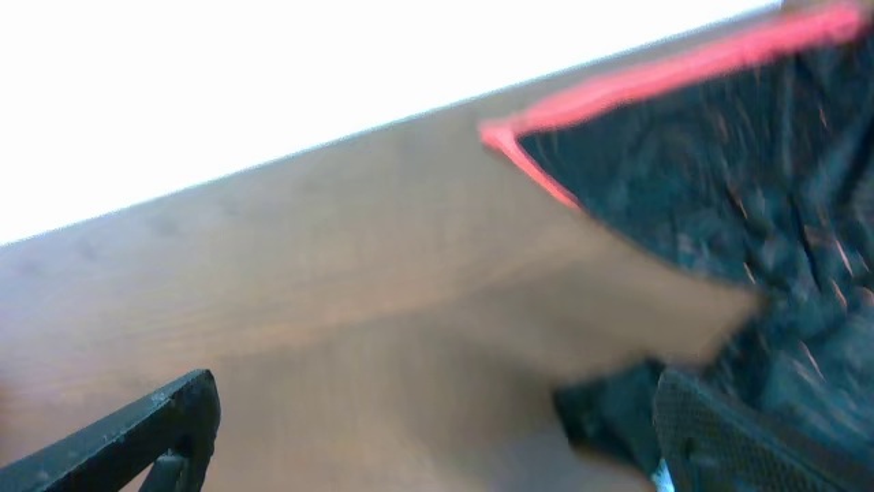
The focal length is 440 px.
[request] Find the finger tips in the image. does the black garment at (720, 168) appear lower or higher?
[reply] higher
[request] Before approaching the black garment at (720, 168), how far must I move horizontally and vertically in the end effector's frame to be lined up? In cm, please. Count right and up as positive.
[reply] [+25.6, -3.1]
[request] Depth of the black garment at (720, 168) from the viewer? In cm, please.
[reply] 39.5
